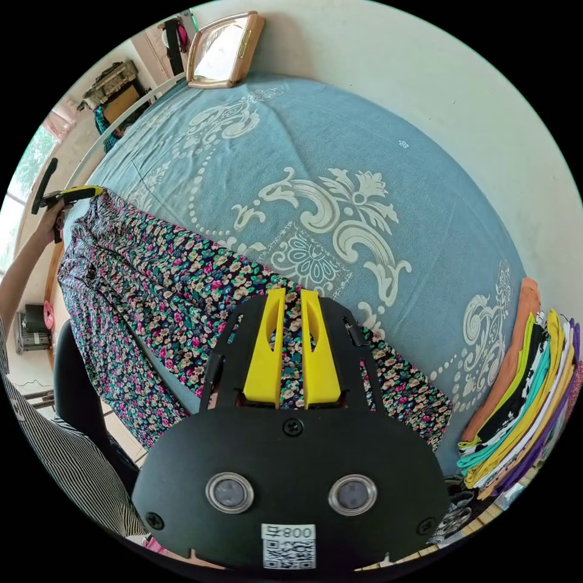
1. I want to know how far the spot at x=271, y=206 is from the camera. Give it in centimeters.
I'd estimate 22.8 centimeters.
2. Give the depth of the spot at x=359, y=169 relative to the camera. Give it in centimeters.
Close to 22.5 centimeters.
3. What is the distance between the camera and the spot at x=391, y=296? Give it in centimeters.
20.8 centimeters.
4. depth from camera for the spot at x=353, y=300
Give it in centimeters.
Approximately 21.0 centimeters.
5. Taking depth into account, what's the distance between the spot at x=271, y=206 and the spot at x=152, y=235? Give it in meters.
It comes to 0.225 meters.
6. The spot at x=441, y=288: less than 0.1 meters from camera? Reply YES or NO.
NO
